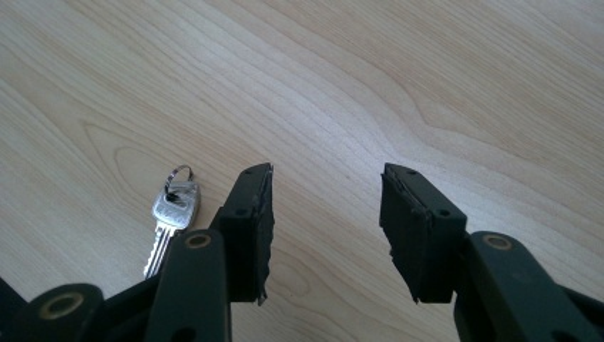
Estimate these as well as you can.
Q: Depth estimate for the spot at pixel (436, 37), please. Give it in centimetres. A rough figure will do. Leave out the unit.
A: 19
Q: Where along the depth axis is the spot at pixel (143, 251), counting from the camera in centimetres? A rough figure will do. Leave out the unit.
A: 18
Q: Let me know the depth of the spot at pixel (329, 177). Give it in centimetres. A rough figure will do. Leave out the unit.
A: 18
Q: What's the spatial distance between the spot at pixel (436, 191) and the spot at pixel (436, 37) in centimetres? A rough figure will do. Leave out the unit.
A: 15
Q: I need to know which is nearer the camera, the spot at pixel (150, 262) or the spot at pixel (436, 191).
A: spot at pixel (436, 191)
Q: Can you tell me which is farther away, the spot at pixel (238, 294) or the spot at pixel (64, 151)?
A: spot at pixel (64, 151)
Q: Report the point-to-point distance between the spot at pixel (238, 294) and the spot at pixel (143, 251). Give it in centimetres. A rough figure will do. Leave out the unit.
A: 13
